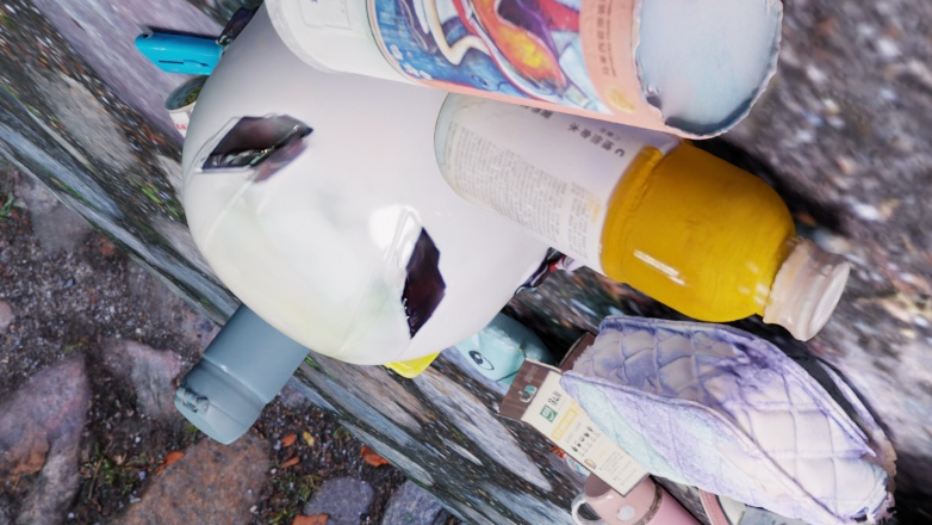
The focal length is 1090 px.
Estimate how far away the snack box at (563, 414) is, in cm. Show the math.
Endpoints: (571, 350), (629, 493)
Physical size ≈ 11.8 cm
Apparent size = sqrt((629 - 571)^2 + (493 - 350)^2) = 154 px
Depth = focal length * physical size / apparent size = 1090 * 11.8 / 154 = 83.5 cm
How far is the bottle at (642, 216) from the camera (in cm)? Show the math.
Endpoints: (440, 111), (841, 298)
Physical size ≈ 19.1 cm
Apparent size = sqrt((841 - 440)^2 + (298 - 111)^2) = 442 px
Depth = focal length * physical size / apparent size = 1090 * 19.1 / 442 = 47.1 cm
